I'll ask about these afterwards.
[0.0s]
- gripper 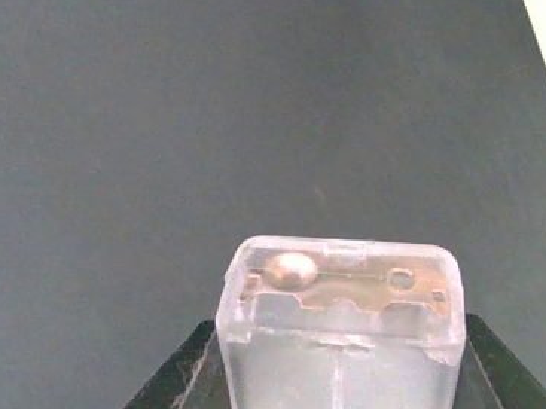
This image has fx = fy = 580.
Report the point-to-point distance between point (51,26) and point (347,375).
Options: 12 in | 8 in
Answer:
12 in
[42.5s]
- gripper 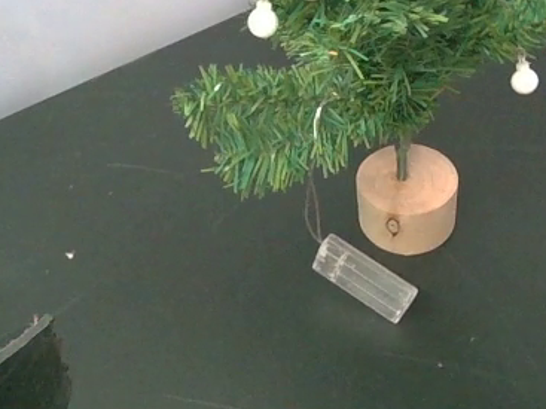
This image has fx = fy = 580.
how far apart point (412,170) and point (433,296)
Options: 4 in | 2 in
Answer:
4 in
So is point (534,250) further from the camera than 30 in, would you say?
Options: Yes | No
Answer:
No
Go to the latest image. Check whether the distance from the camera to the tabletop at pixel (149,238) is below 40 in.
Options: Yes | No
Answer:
Yes
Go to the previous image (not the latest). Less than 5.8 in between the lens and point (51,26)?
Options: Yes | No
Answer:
No
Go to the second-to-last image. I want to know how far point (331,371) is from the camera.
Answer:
3 in
